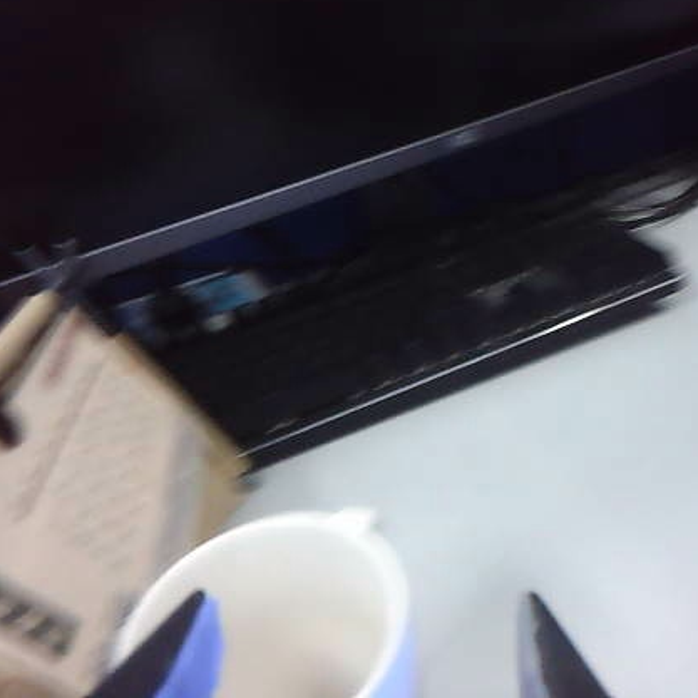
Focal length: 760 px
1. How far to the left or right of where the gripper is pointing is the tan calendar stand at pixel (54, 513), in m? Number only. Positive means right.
-0.145
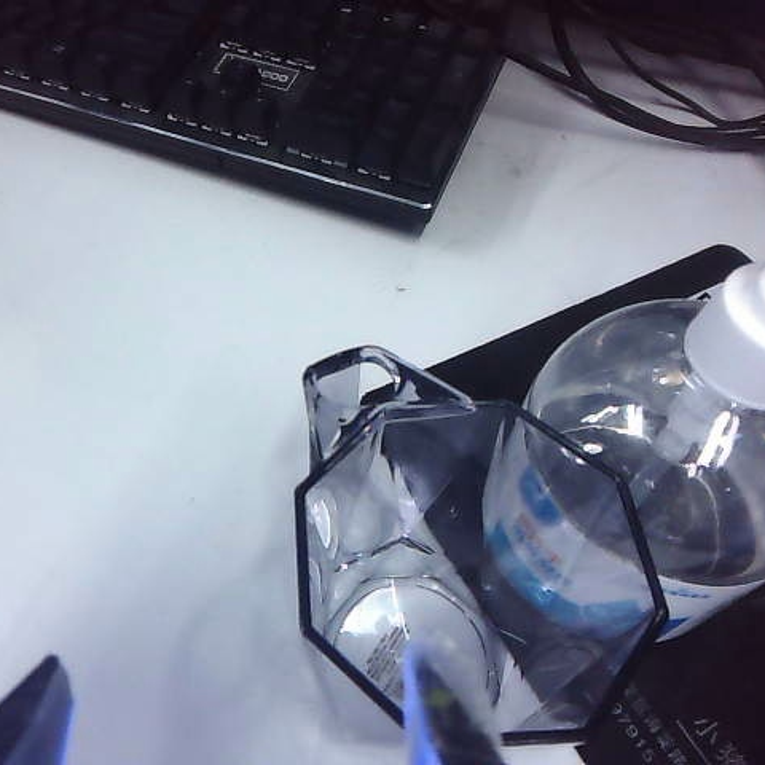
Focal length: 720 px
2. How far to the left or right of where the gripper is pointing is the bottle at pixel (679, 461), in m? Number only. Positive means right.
+0.102
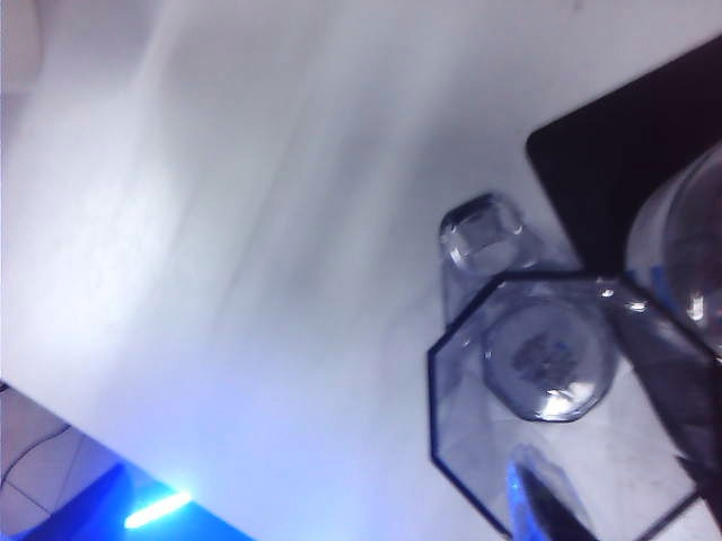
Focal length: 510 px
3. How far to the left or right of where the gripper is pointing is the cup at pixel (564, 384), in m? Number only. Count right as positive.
+0.097
